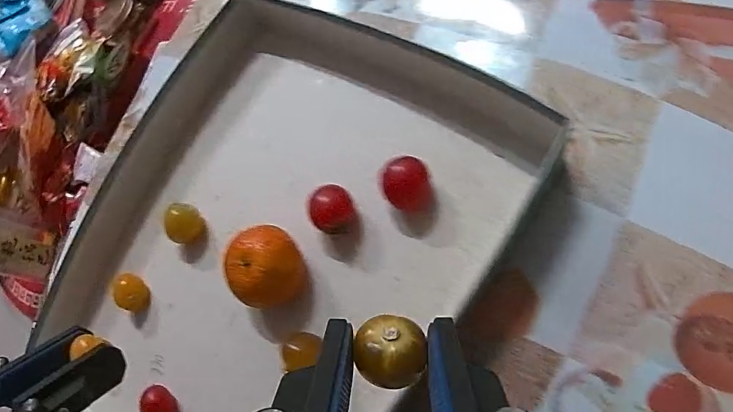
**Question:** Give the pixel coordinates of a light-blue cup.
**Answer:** This photo doesn't show any light-blue cup.

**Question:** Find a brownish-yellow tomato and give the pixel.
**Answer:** x=391, y=351

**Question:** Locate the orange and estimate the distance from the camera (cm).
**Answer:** x=263, y=266, 18.6 centimeters

